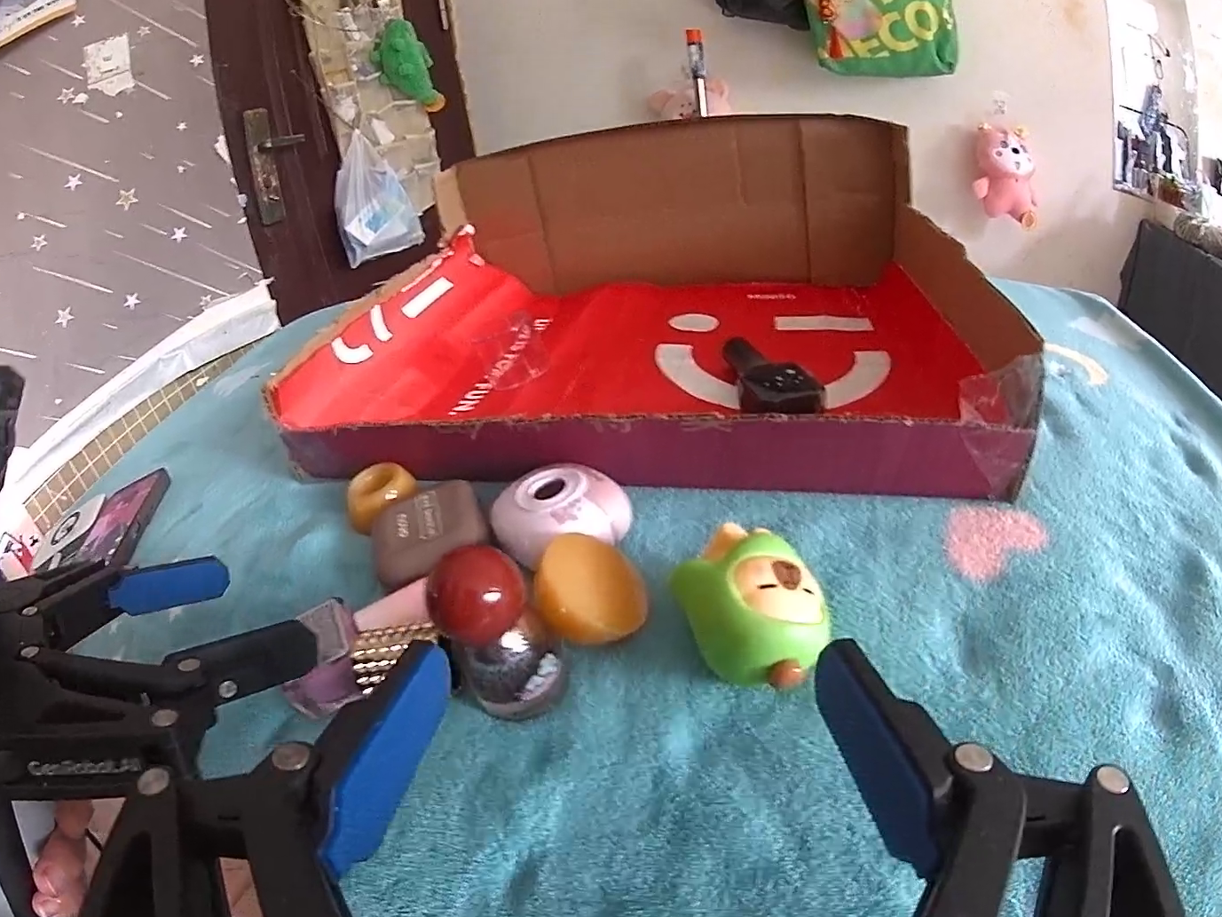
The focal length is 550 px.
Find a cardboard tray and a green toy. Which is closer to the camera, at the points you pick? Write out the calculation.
Cardboard tray: at (720, 199), depth ~ 36.3 cm
Green toy: at (750, 596), depth ~ 13.6 cm
Depths: 13.6 < 36.3
Closer: green toy
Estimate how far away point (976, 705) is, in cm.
12.6
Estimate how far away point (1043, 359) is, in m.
0.138
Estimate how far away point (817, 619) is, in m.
0.138
